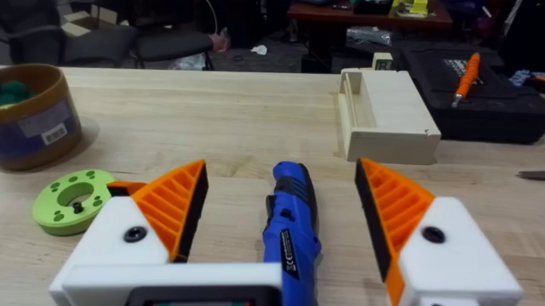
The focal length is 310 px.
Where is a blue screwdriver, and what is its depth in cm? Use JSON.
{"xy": [292, 225], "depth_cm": 29.8}
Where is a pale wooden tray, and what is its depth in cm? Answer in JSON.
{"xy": [384, 115], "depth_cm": 42.6}
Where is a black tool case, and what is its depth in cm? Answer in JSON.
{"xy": [477, 85], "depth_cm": 46.0}
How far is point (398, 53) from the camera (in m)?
0.579
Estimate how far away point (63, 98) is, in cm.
41.4
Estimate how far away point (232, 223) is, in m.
0.350
